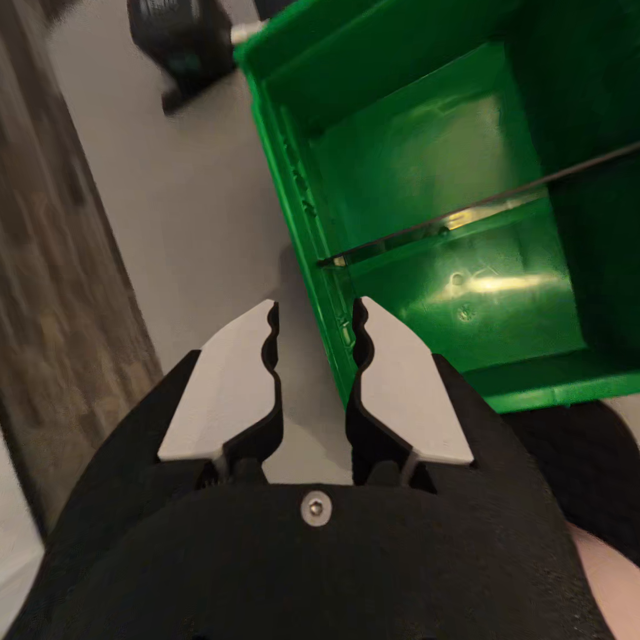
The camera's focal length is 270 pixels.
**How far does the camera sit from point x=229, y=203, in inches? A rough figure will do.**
12

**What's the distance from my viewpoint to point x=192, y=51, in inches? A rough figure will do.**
10

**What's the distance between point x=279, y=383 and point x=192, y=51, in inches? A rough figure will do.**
13

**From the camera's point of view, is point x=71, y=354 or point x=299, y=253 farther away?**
point x=71, y=354

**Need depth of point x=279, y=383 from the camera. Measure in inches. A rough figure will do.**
3

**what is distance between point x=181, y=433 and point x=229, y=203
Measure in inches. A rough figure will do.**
11

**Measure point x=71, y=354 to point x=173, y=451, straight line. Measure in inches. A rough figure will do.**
76

